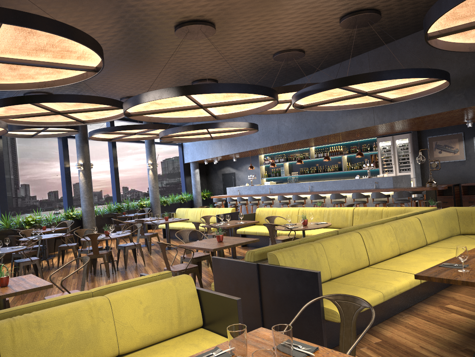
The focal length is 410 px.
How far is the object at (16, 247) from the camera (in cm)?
789.6
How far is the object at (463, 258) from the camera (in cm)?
345.8
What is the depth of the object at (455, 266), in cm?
362.9
